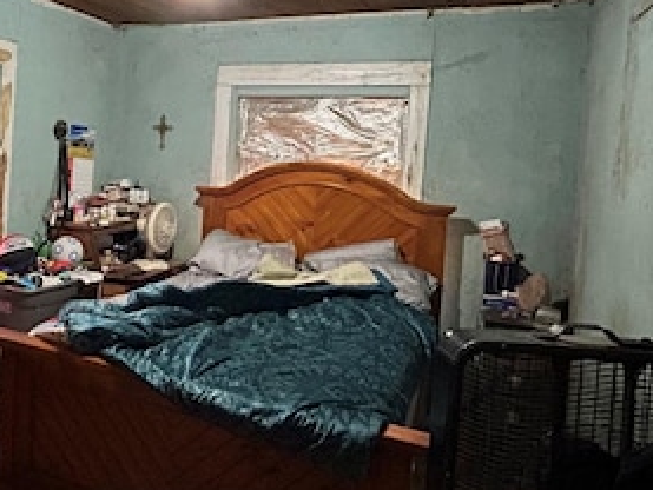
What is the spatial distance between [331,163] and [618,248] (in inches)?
65.3

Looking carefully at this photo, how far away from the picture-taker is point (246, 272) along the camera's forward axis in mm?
3489

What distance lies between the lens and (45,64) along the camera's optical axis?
3.30 metres

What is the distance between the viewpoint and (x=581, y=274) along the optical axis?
11.0 feet

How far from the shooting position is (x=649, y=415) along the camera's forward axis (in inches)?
64.4

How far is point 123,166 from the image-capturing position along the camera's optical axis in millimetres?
4073

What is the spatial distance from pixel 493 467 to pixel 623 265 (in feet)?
3.73

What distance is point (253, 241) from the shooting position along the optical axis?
376cm

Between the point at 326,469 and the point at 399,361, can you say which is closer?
the point at 326,469

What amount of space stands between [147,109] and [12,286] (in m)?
1.62

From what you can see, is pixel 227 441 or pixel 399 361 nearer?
pixel 227 441

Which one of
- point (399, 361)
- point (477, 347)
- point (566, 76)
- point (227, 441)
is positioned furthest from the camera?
point (566, 76)

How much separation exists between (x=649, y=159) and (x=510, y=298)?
142 cm

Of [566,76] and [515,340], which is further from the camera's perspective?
[566,76]

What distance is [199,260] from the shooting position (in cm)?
363

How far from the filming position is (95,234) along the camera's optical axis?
11.8 ft

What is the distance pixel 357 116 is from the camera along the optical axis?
384 cm

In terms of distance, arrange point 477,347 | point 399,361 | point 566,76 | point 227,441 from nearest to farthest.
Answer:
1. point 477,347
2. point 227,441
3. point 399,361
4. point 566,76

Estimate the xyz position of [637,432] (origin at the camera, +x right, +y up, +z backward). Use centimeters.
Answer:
(67, -41, -164)

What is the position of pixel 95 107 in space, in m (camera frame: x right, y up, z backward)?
(-1.59, 0.95, -3.83)

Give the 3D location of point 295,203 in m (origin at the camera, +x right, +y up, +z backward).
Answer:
(-0.22, 0.27, -3.80)

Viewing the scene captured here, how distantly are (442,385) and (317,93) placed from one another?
77.0 inches

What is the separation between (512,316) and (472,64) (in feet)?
4.78
